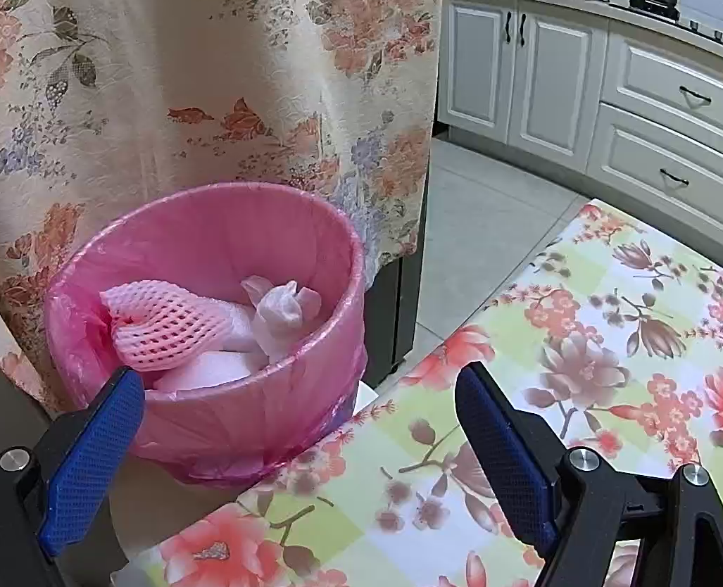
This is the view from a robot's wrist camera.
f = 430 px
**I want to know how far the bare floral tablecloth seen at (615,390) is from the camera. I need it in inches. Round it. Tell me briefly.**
The bare floral tablecloth seen at (615,390) sits about 12 in away.

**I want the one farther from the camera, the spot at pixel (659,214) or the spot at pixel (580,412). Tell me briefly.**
The spot at pixel (659,214), I'd say.

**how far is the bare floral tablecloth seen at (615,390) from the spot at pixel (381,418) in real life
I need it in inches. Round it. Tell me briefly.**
The distance is about 7 in.

